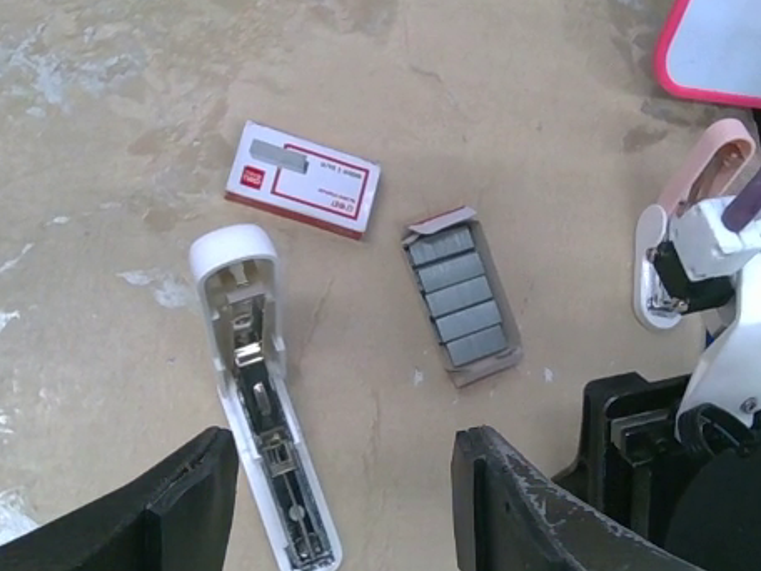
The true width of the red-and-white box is 38 mm.
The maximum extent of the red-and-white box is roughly 68 mm.
